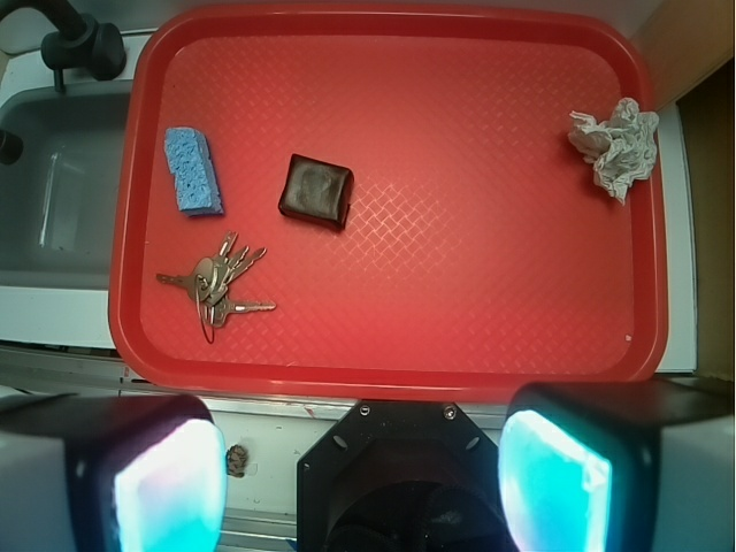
How far from the camera would you say the silver keys near (216, 288) is? (in centimetres) Leave out the unit.
Answer: 28.7
How far from the camera would you say the whole red tray near (483, 345) is? (in centimetres) Leave out the unit.
Answer: 28.3
How far from the camera would you say the surface at (625, 98) is? (in centimetres) Leave out the unit.
Answer: 27.1
